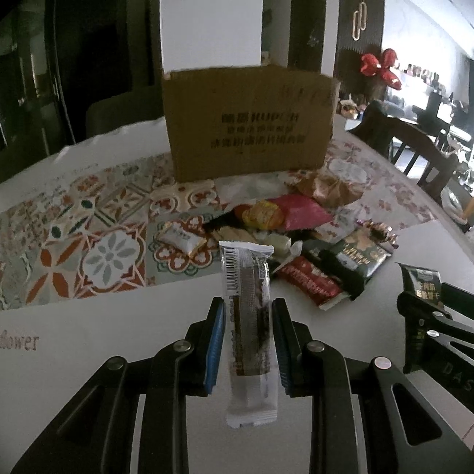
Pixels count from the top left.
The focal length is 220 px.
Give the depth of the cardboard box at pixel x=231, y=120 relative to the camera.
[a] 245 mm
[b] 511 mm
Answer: a
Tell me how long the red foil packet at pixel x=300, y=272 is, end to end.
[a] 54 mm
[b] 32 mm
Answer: a
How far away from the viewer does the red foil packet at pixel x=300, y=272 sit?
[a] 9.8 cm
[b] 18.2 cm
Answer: b
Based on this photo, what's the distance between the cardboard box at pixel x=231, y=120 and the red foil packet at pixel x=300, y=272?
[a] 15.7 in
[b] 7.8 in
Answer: b
